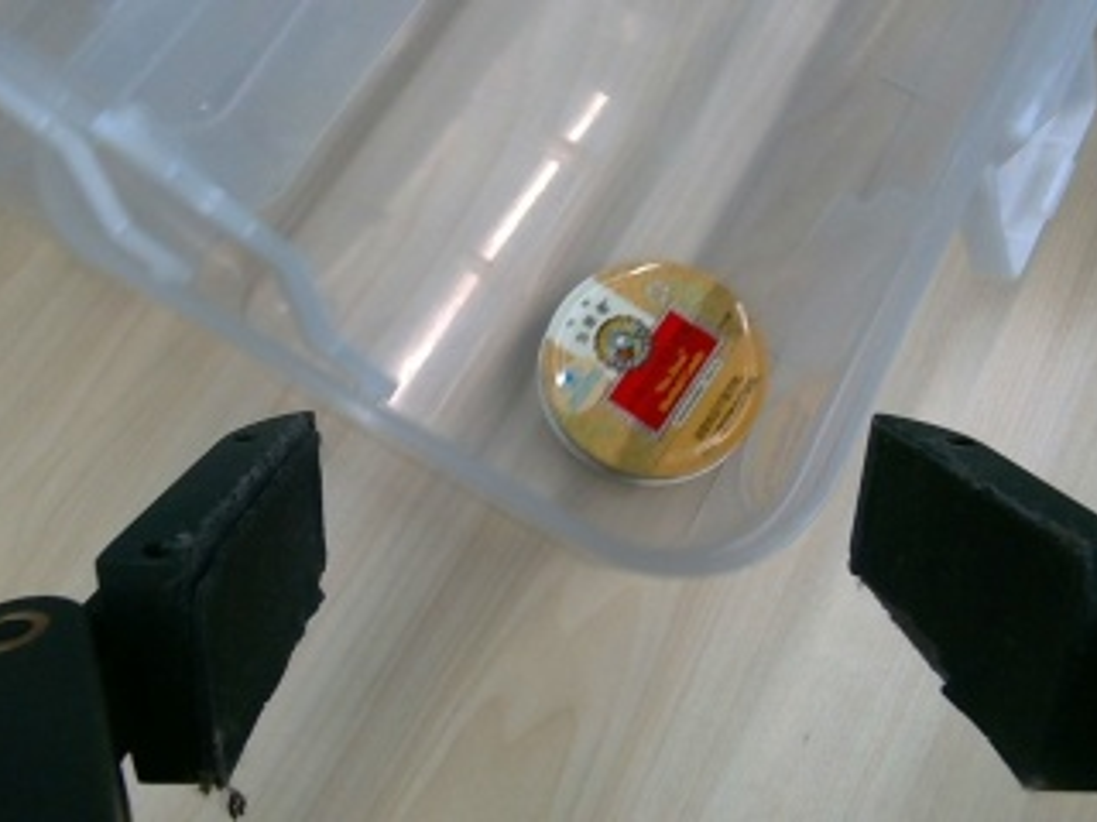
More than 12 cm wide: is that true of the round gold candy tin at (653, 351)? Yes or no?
no
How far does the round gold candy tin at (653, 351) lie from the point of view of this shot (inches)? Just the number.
9.1
